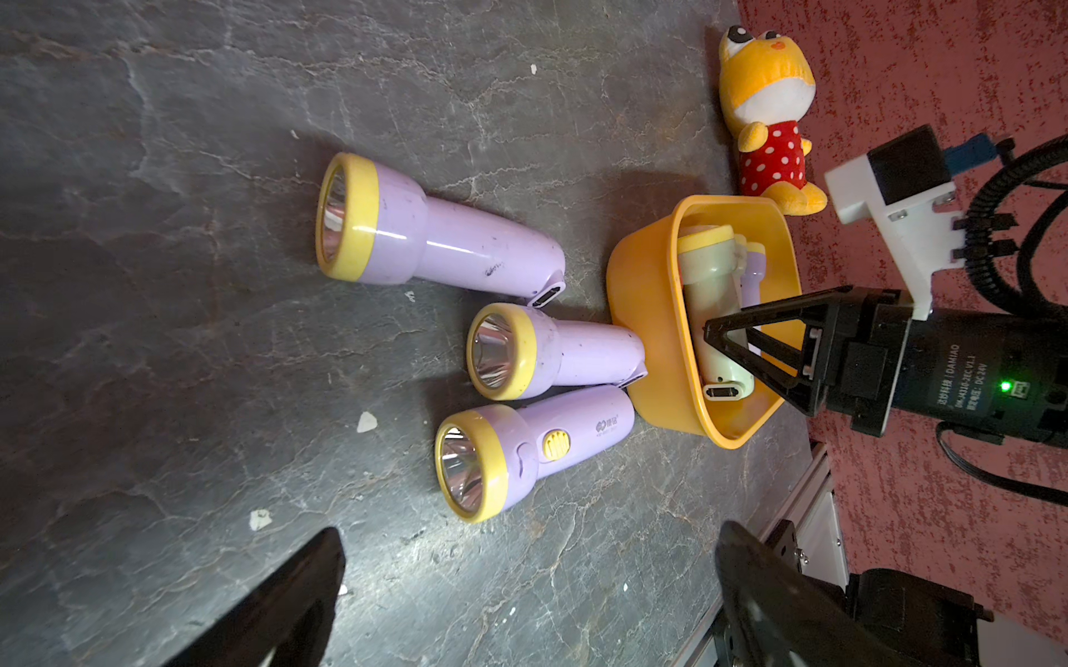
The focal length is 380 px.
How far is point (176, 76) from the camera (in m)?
0.138
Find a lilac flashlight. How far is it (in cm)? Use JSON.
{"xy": [498, 446], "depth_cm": 15.9}
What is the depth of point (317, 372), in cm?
15.7
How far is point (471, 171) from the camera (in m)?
0.219
